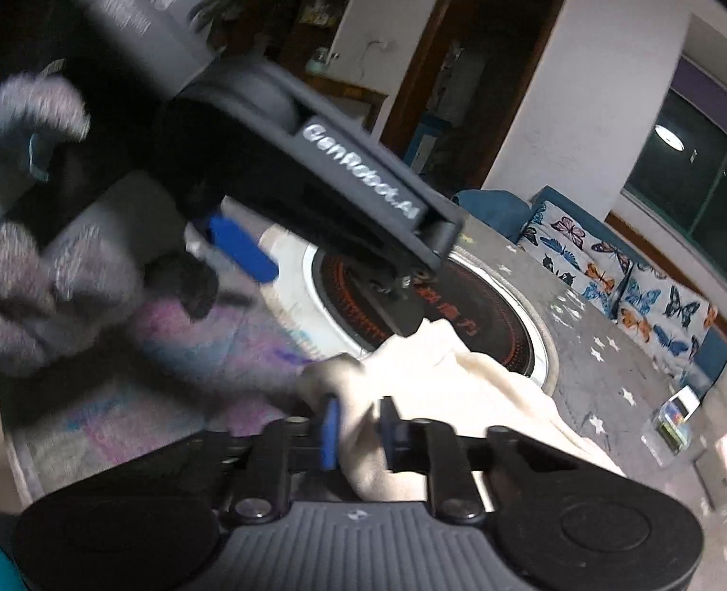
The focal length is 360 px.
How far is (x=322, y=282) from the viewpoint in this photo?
30.3cm

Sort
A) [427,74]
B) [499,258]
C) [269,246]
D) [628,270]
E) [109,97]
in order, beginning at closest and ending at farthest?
[109,97], [269,246], [499,258], [628,270], [427,74]

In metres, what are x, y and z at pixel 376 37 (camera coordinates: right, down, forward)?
(0.109, -2.000, 2.218)

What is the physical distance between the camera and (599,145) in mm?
1600

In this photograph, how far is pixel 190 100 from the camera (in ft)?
0.216

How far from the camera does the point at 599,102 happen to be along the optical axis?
1503 millimetres

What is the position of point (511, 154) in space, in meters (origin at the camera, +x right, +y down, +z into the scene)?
(0.920, -0.890, 1.958)

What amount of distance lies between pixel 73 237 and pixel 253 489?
0.084 meters

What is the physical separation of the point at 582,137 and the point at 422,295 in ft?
6.659

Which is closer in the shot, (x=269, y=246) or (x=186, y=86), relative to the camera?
(x=186, y=86)

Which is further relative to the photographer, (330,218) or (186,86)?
(330,218)

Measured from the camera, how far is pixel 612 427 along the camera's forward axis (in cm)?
27.2

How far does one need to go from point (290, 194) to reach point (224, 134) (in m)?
0.024

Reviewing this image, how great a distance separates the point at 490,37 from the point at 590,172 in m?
2.319

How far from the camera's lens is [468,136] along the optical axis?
3.397 meters

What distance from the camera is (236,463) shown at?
0.074 m

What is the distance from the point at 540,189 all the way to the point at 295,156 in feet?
7.214

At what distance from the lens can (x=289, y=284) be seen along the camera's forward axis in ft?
0.926

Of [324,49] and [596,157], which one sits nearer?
[596,157]

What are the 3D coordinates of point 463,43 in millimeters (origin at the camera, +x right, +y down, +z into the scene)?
(1091, -2767, 3050)

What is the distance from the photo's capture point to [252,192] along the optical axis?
94 millimetres

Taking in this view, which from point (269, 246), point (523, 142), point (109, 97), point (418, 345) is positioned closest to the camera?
point (109, 97)

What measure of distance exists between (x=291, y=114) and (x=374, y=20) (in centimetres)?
299.0
